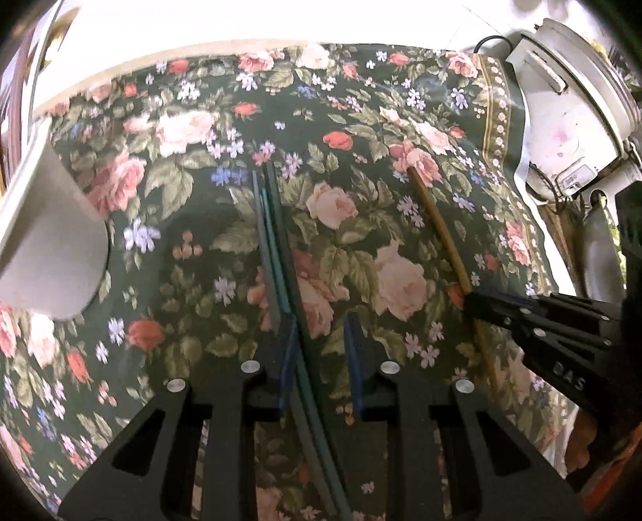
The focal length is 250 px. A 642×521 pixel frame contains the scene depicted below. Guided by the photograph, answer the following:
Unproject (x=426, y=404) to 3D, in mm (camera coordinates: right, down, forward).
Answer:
(32, 43, 60)

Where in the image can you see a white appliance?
[574, 116]

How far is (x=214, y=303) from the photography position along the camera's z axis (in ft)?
0.416

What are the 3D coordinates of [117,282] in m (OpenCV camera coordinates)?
(-0.124, 0.014, 0.113)

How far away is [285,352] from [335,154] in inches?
6.17

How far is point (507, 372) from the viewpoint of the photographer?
155mm

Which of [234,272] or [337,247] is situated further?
[337,247]

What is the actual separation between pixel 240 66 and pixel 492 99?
309 mm

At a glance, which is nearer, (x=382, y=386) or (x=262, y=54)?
(x=382, y=386)

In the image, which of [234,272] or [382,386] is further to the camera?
[234,272]

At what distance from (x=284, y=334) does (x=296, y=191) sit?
0.103 meters

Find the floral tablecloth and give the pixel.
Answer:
(361,120)

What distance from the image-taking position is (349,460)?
11.1 cm

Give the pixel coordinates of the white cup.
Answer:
[48,241]

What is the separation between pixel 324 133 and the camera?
19.3 centimetres

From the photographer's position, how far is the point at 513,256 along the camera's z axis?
208 mm

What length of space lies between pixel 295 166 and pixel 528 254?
28.0cm

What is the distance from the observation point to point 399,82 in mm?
237

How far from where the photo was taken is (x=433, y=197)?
0.632ft

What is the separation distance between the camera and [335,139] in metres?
0.193
